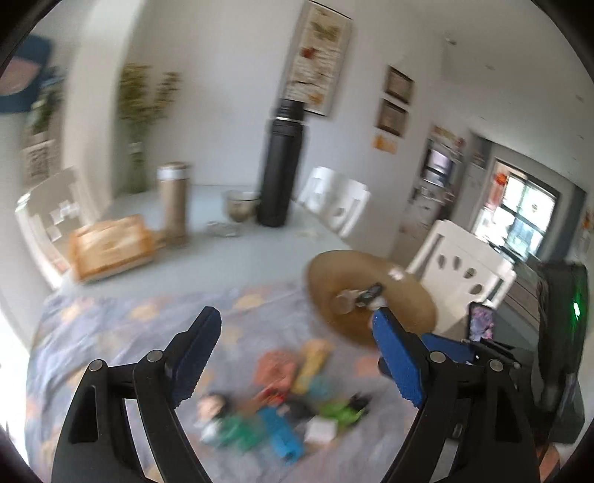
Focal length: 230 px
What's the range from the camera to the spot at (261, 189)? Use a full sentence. In this image, the depth of the spot at (261, 189) is roughly 664 mm.
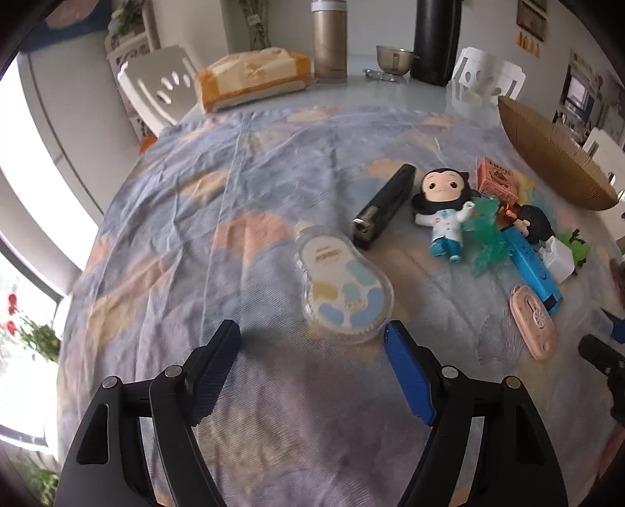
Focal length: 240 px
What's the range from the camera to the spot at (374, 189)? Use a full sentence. In this image, the depth of the spot at (374, 189) is roughly 183 mm.
